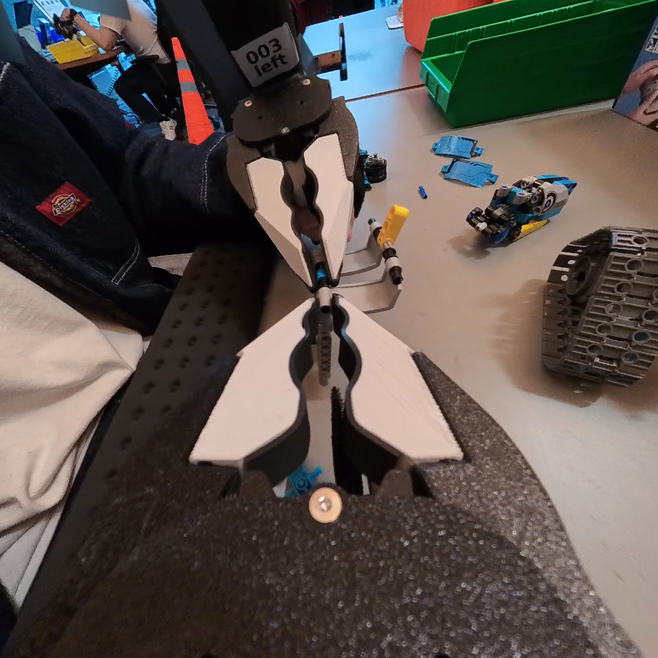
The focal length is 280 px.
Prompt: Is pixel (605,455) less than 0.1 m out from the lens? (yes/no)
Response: No

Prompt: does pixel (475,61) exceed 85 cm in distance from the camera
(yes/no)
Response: No

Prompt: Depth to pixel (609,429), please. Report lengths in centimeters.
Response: 17.2 cm

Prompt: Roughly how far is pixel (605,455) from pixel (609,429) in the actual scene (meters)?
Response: 0.018 m

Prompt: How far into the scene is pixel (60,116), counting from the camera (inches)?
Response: 10.6 in

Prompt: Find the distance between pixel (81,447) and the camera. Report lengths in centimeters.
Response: 24.7 cm

